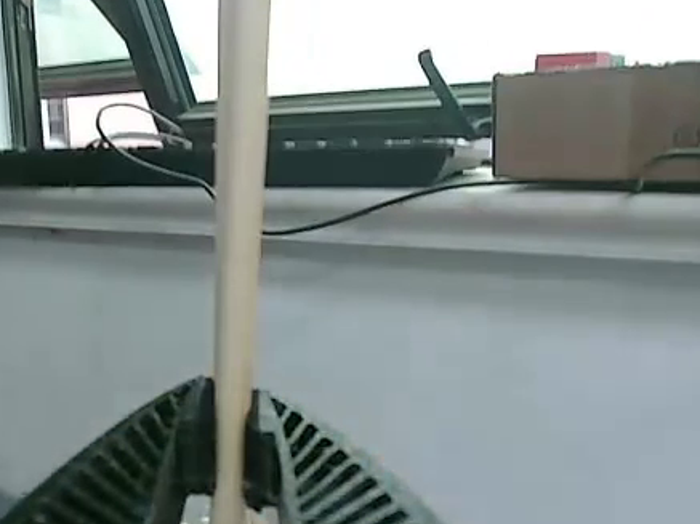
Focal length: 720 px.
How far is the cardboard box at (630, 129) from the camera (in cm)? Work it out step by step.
Actual size ~ 4.8 cm
Edges: (630, 68), (630, 181)
Size in pixels = 181 - 68 = 113 px
Depth = focal length * actual size / size in pixels = 720 * 4.8 / 113 = 30.6 cm
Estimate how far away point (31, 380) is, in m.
0.585
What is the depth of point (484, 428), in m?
0.402
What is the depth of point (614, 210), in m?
0.315
